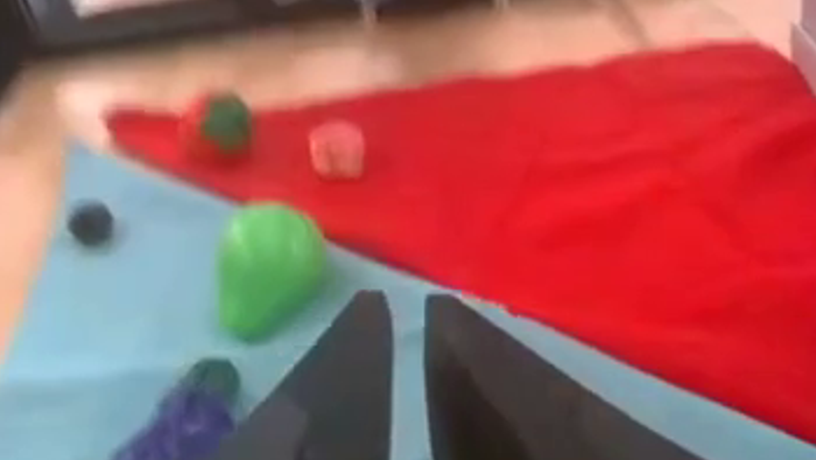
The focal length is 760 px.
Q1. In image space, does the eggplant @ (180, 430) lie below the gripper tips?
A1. Yes

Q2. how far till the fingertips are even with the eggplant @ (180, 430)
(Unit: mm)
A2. About 125 mm

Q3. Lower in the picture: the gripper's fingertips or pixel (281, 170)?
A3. The gripper's fingertips

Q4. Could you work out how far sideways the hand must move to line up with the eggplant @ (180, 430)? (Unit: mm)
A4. Left by 63 mm

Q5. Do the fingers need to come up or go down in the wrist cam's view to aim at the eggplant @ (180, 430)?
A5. Down

